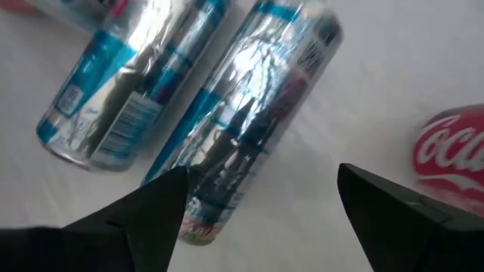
Q: Left or right of the claw is the can located at (138, 60)? Answer in JSON.
A: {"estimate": "left"}
Q: Let me know the depth of the can located at (138, 60). [inches] Answer in JSON.
A: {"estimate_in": 5}
